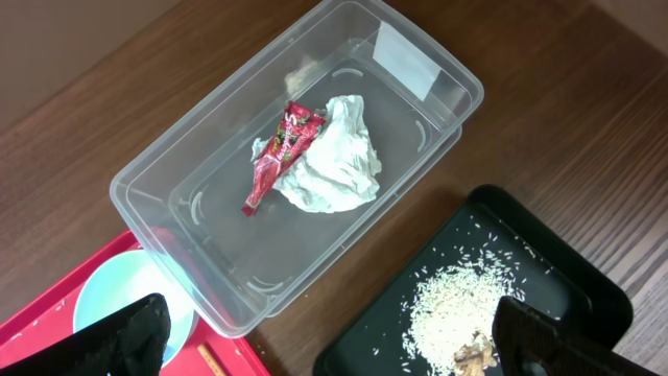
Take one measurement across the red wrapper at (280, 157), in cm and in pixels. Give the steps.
Real size ≈ 13.7 cm
Endpoints: (249, 215), (307, 110)
Apparent size = √((307 − 249)² + (215 − 110)²) = 120 px
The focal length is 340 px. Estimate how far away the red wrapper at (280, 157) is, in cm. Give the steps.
Distance = focal length × real size ÷ apparent size = 340 × 13.7 ÷ 120 = 38.8 cm
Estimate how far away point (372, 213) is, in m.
0.280
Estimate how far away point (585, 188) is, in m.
0.390
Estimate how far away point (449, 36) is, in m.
0.451
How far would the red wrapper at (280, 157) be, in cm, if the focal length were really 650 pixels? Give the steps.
Distance = focal length × real size ÷ apparent size = 650 × 13.7 ÷ 120 = 74.2 cm
